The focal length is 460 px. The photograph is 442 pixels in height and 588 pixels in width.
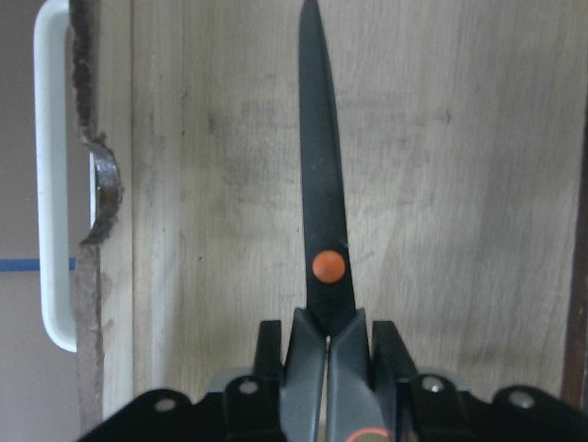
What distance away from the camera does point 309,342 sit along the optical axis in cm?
14.5

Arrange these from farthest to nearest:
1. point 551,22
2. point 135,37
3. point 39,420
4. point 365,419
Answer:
point 39,420, point 551,22, point 135,37, point 365,419

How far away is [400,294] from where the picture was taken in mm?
231

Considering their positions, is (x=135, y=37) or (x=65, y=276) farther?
(x=65, y=276)

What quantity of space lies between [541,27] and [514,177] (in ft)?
0.232

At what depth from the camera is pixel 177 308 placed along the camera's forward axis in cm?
23.6

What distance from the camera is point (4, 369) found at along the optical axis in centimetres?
36.5

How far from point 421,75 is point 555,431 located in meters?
0.167

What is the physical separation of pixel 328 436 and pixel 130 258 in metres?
0.107

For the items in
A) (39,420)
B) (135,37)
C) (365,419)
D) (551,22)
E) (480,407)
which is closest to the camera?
(480,407)

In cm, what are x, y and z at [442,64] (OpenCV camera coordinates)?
(7.1, -7.4, 21.7)

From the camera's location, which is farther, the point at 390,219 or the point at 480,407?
the point at 390,219

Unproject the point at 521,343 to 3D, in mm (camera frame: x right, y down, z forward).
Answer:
(116, 62, 235)

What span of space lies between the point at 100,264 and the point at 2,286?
234 mm

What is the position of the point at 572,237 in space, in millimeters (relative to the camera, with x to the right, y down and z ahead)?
(138, 8, 227)

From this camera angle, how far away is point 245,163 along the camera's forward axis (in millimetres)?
229

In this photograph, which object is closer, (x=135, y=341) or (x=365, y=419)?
(x=365, y=419)

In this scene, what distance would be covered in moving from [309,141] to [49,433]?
0.364m

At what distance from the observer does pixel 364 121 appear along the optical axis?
22.1 cm

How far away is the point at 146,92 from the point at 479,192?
0.532ft

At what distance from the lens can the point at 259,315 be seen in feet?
0.778

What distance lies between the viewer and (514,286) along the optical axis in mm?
231

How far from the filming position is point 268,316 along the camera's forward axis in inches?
9.33
